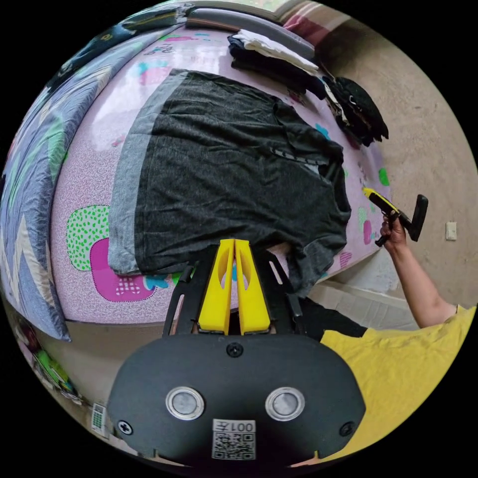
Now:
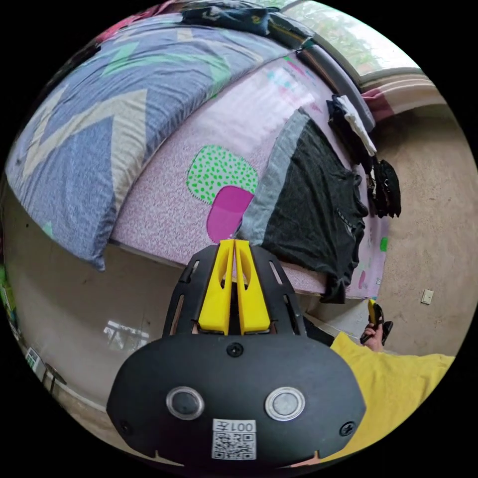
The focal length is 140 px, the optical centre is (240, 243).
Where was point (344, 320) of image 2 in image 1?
[365, 276]
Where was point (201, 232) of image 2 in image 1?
[97, 297]
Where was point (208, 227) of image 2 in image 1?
[99, 290]
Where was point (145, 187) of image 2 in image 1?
[59, 279]
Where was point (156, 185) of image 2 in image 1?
[61, 275]
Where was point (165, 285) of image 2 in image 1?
hidden
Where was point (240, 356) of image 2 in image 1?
on the gripper
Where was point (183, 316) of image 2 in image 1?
on the gripper
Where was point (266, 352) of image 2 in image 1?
on the gripper
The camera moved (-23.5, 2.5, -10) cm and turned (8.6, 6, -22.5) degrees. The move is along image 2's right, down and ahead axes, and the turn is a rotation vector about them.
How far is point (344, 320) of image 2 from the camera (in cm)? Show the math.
Match in image 1: (365, 276)
Lens distortion: too large to triangulate
Depth by eye ≈ 89.4 cm
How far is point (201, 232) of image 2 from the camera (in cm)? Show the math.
Match in image 1: (97, 297)
Lens distortion: too large to triangulate
Depth by eye ≈ 22.1 cm
